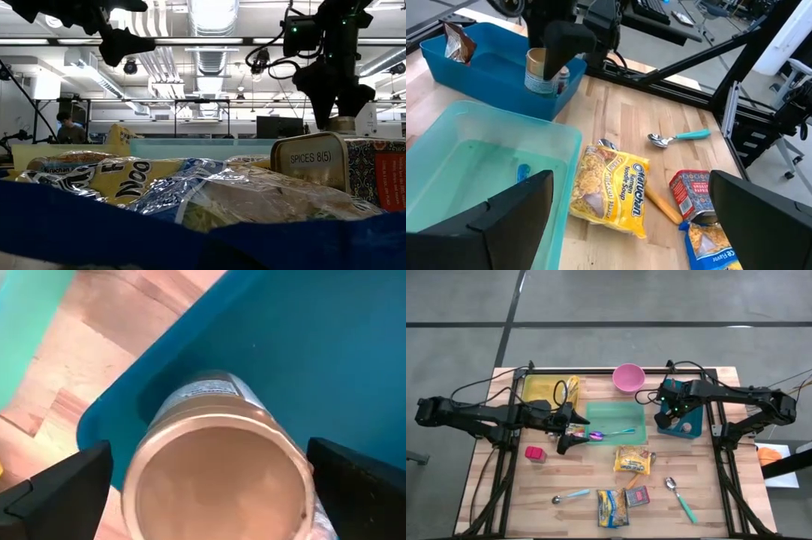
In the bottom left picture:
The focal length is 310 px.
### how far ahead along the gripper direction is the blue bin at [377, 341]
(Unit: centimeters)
9.0 cm

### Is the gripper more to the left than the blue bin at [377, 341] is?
yes

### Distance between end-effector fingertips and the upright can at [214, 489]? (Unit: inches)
0.8 in

